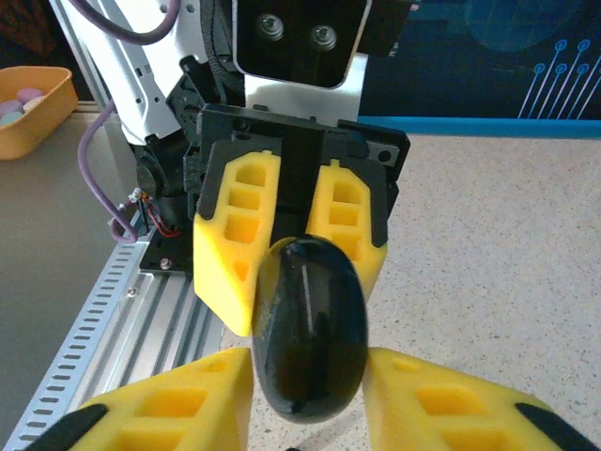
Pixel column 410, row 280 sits 44.6 centimeters from the camera.
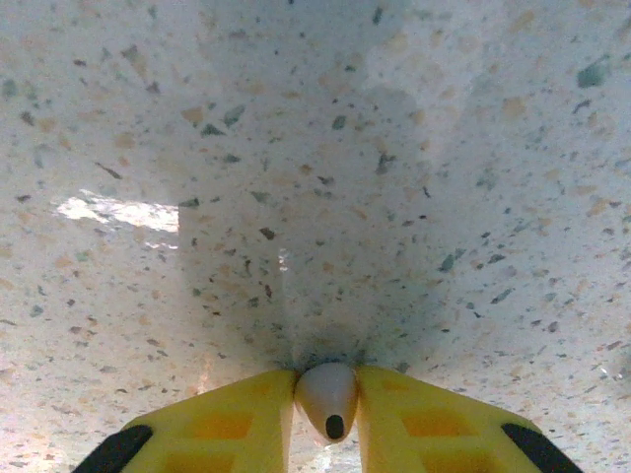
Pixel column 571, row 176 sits 6.5 centimeters from the camera.
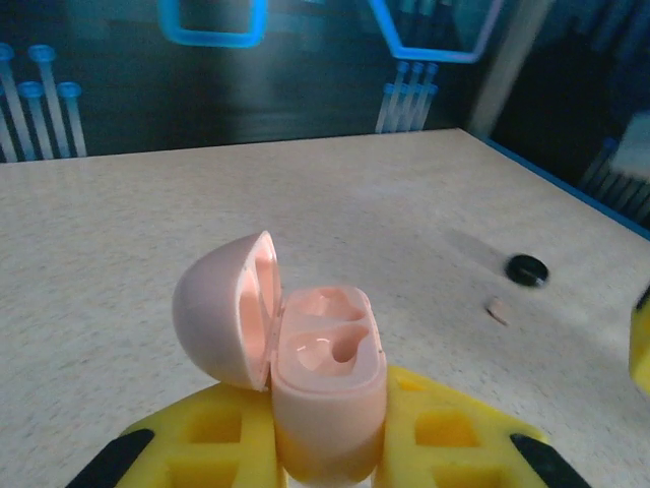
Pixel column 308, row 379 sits 6.3 centimeters from the camera.
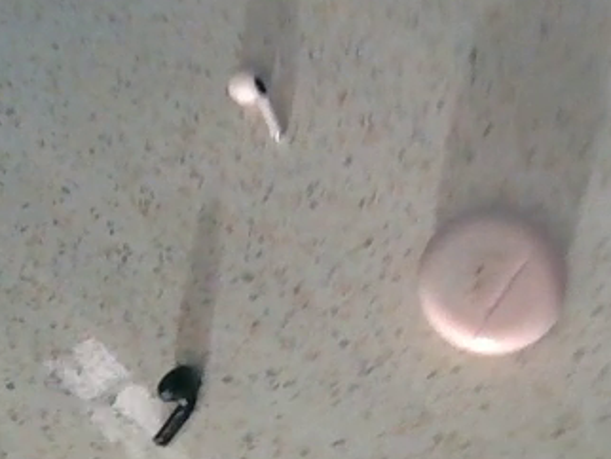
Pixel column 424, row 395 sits 26.3 centimeters from the camera.
